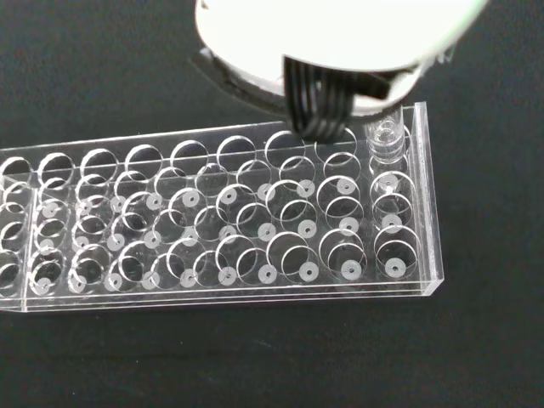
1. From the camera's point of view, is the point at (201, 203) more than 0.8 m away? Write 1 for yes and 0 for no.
0
